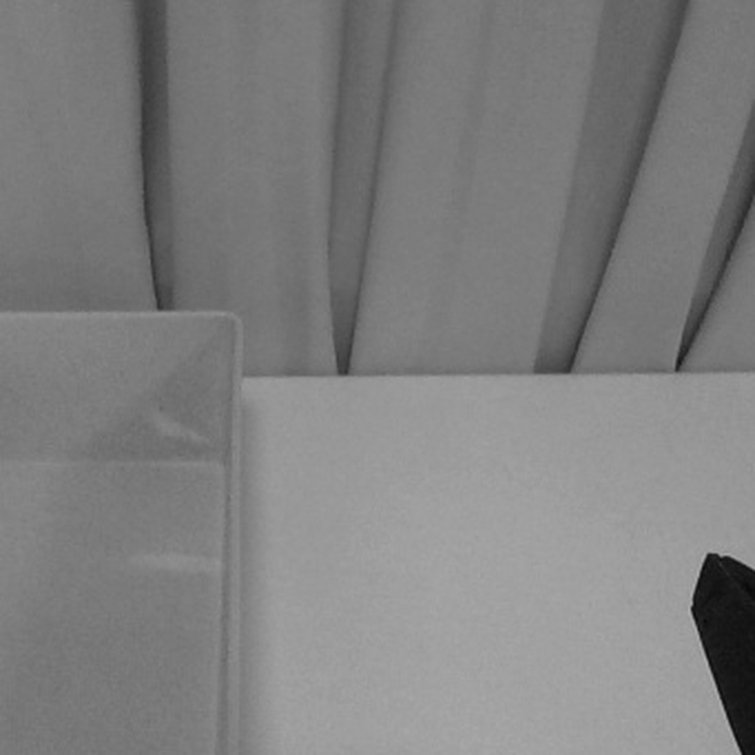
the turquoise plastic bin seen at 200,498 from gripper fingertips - 16 inches
